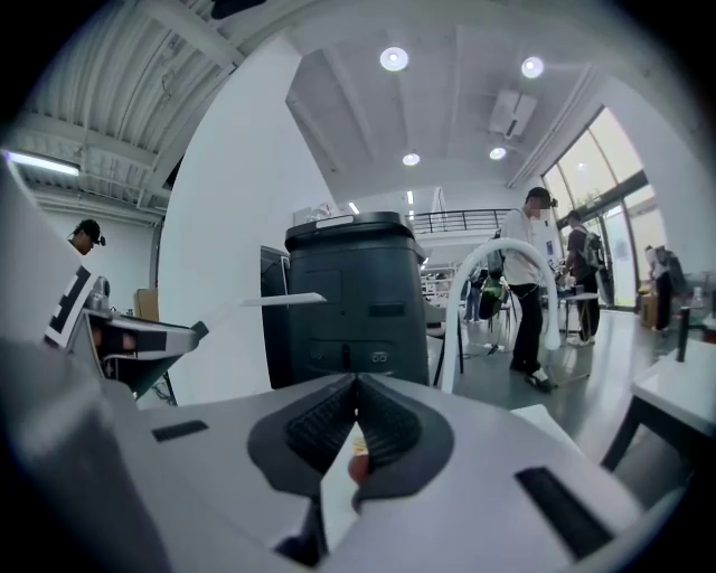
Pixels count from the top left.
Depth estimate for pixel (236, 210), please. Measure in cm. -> Maybe 37.9 centimetres.
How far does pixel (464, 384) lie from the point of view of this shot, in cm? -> Maybe 114.1 centimetres.
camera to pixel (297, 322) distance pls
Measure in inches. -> Somewhere near 24.4 inches.
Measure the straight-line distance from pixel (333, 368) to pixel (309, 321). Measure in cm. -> Roughly 19.2 centimetres in a straight line.
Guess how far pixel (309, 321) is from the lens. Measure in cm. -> It's roughly 60.0 centimetres from the lens.
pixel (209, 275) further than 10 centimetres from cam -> Yes
